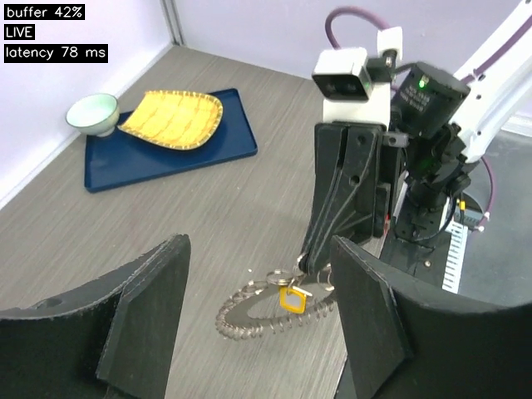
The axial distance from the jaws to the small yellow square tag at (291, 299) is 2.6 cm.
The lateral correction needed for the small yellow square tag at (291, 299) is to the right.
